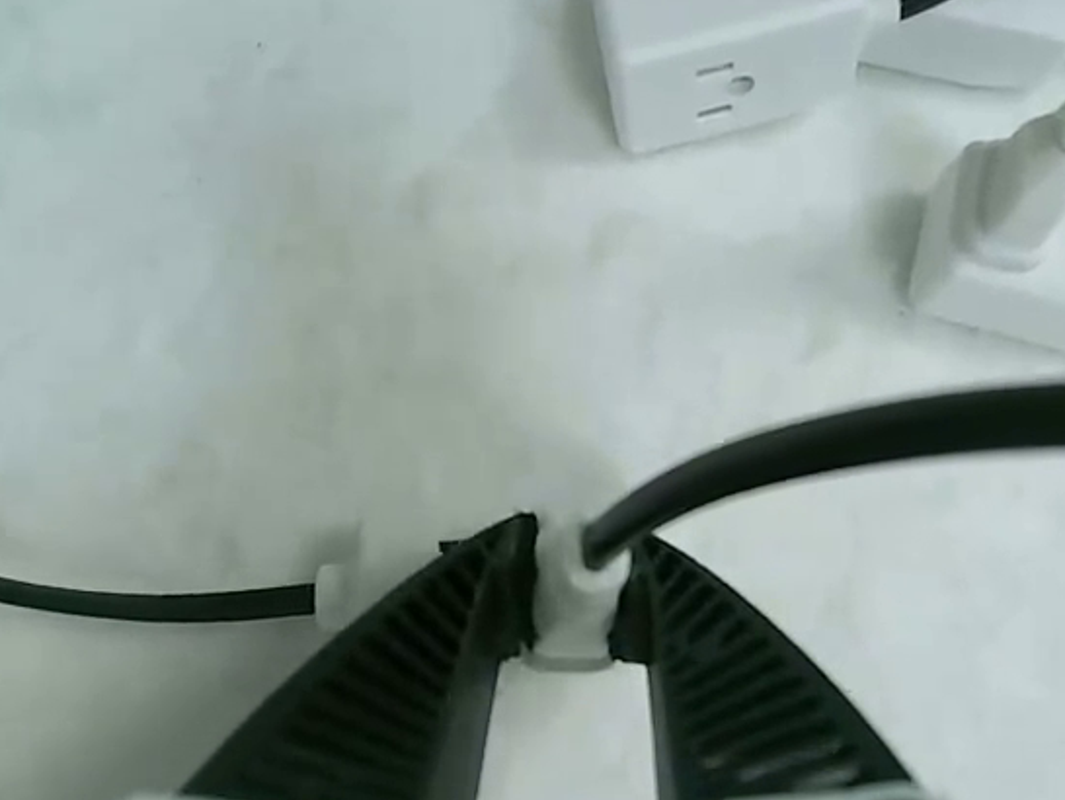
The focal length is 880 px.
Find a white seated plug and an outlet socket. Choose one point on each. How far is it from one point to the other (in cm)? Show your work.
White seated plug: at (1009, 182), depth ~ 15.0 cm
Outlet socket: at (726, 53), depth ~ 16.1 cm
Difference across the image ~ 5.4 cm
Depth difference = 16.1 - 15.0 = 1.1 cm
Total distance = sqrt(difference across the image**2 + depth difference**2) = sqrt(5.4**2 + 1.1**2) = 5.5 cm
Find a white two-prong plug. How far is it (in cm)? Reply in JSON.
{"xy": [570, 633], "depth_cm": 13.0}
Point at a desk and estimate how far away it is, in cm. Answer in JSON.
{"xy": [211, 268], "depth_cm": 17.6}
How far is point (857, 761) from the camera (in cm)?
8.7
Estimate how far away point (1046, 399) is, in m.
0.063
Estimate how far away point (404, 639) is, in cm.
10.9
